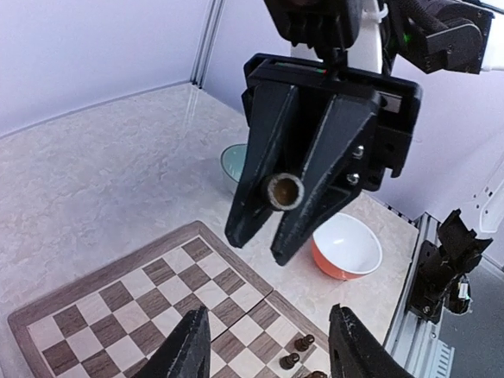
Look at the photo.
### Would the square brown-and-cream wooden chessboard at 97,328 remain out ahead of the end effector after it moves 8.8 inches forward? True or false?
false

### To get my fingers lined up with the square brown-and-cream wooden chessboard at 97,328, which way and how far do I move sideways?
left 0.172 meters

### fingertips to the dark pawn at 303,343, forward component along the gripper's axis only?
0.123 meters

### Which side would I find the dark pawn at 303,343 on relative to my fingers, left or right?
right

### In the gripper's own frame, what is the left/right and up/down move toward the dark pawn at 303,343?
right 0.042 meters and down 0.217 meters

